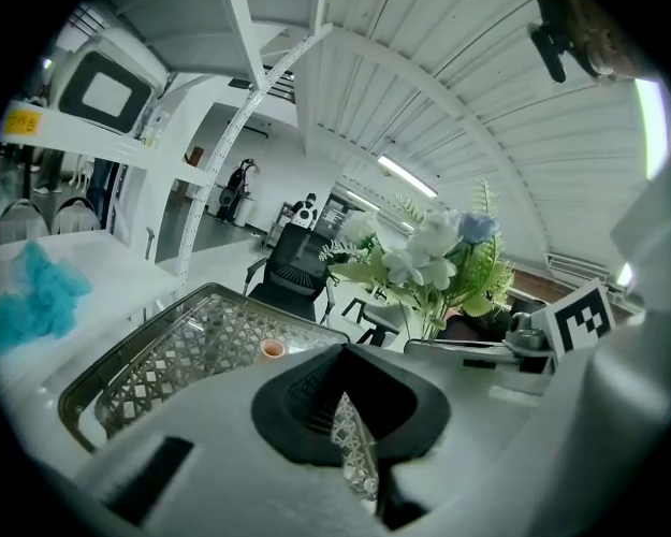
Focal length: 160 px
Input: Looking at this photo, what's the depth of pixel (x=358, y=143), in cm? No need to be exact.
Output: 266
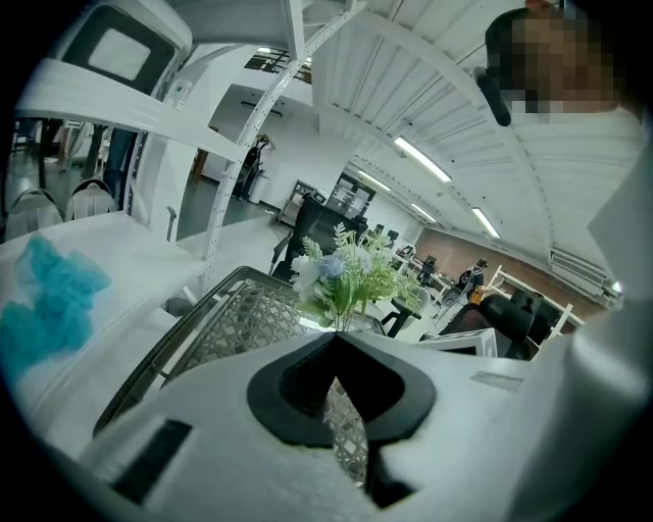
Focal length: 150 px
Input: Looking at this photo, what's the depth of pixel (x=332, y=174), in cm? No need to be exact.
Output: 377
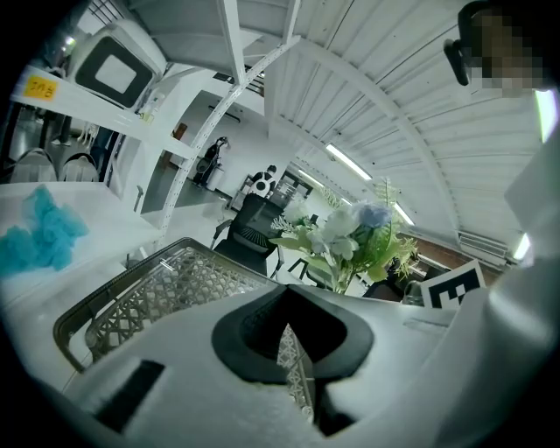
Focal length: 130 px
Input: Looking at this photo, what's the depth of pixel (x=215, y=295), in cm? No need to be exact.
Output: 38
